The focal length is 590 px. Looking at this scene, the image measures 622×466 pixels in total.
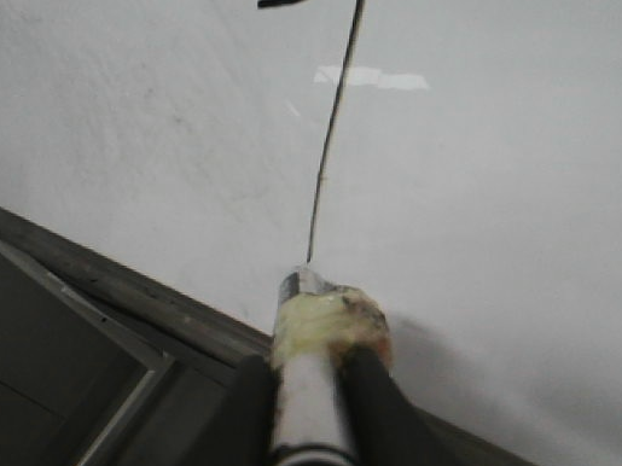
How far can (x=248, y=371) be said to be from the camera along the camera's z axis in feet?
0.342

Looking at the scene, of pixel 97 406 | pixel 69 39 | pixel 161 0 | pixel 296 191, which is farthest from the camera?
pixel 97 406

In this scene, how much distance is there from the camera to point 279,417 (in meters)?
0.089

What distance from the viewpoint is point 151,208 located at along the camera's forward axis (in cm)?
26.2

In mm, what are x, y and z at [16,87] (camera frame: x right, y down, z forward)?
(-154, -76, 310)

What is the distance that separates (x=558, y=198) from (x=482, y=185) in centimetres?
2.0

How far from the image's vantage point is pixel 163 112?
24.1 centimetres

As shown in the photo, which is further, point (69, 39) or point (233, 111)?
point (69, 39)

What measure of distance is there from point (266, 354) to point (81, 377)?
111.6cm

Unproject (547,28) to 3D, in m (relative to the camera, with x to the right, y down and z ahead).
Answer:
(0.056, -0.048, 0.141)

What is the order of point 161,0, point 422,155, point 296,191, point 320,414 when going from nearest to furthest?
point 320,414 → point 422,155 → point 296,191 → point 161,0

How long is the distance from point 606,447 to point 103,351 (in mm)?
1202

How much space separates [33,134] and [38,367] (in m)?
0.957

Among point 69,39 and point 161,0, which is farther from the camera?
point 69,39

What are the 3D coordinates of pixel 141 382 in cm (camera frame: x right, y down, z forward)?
(-37.1, 32.7, 129.6)

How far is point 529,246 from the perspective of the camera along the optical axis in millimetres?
156

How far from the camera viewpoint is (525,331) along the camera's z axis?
162 millimetres

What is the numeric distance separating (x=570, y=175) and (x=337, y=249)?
0.257ft

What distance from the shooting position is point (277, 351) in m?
0.114

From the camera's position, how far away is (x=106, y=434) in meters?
1.263

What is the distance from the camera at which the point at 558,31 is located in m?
0.140

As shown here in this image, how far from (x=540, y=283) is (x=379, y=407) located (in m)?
0.084
